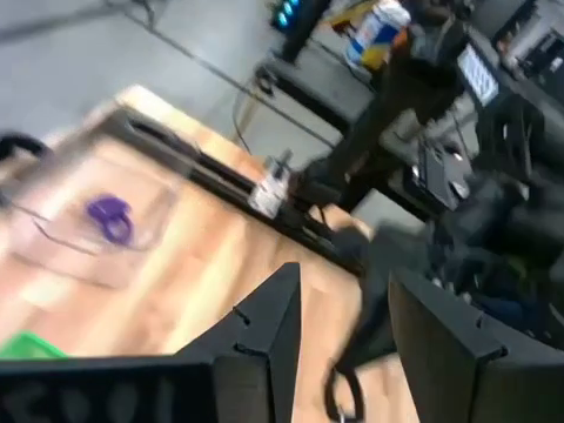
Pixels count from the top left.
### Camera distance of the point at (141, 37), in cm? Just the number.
273.0

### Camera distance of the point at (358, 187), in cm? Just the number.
104.8

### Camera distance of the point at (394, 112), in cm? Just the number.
52.4

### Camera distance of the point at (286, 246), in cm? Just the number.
72.8

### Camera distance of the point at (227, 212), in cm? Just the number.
71.5

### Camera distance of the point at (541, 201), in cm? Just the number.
25.5

